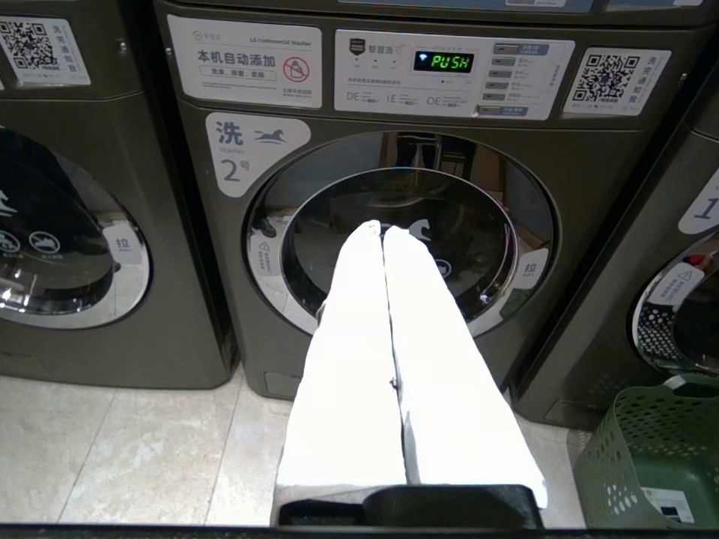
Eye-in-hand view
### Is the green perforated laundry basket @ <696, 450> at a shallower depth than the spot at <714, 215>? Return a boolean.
False

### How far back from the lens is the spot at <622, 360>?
103.5 cm

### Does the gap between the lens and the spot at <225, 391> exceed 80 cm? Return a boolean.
True

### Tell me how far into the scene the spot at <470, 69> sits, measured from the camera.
60.5 cm

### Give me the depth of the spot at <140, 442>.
121.2 cm

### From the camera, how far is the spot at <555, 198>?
76.6 cm

